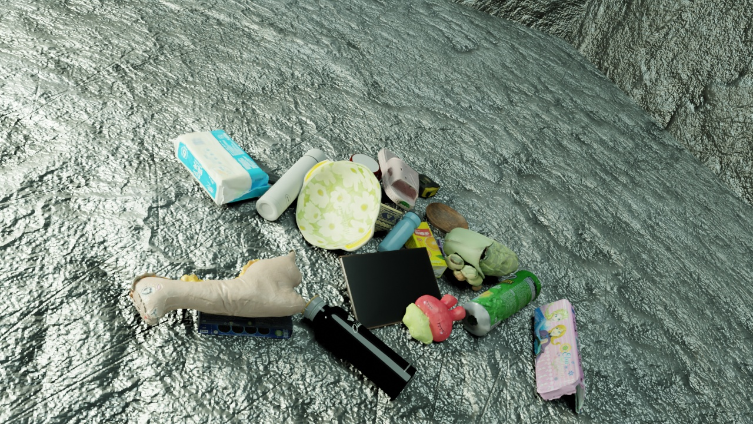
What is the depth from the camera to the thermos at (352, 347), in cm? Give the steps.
Opposite edges: (306, 306), (405, 385)
Actual size parallel to the image plane ≈ 21.3 cm
Apparent size = √((405 − 306)² + (385 − 306)²) = 127 px
Focal length ≈ 540 px
Distance from the camera = focal length × actual size / apparent size = 540 × 21.3 / 127 = 90.6 cm
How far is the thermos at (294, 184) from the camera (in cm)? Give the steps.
Opposite edges: (260, 216), (323, 152)
Actual size parallel to the image plane ≈ 19.1 cm
Apparent size = √((323 − 260)² + (216 − 152)²) = 90 px
Distance from the camera = focal length × actual size / apparent size = 540 × 19.1 / 90 = 114.6 cm
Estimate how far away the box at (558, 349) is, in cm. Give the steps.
Opposite edges: (564, 299), (578, 413)
Actual size parallel to the image plane ≈ 23.2 cm
Apparent size = √((578 − 564)² + (413 − 299)²) = 115 px
Distance from the camera = focal length × actual size / apparent size = 540 × 23.2 / 115 = 108.9 cm
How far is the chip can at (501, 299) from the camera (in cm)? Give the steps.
Opposite edges: (464, 327), (539, 280)
Actual size parallel to the image plane ≈ 18.5 cm
Apparent size = √((539 − 464)² + (327 − 280)²) = 89 px
Distance from the camera = focal length × actual size / apparent size = 540 × 18.5 / 89 = 112.2 cm
